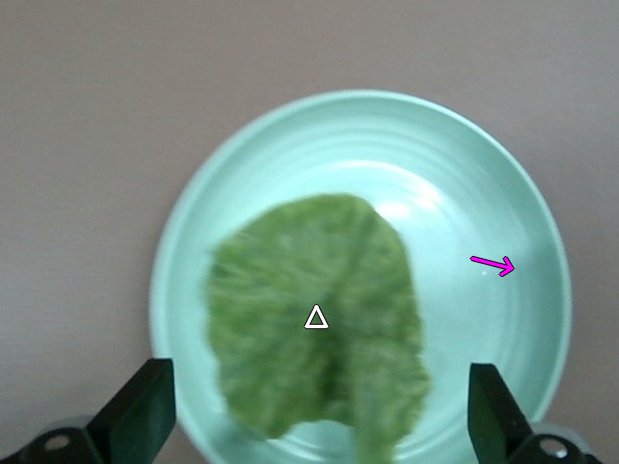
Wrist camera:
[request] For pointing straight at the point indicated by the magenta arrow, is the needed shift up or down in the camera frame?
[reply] Should be up.
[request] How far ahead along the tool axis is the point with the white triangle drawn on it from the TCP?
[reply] About 6.8 cm.
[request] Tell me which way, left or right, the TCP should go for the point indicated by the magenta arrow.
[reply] Should be right.
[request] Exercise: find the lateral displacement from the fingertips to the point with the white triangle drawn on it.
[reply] Should be 0.7 cm left.
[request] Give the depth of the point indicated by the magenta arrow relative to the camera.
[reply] Somewhere near 27.2 cm.
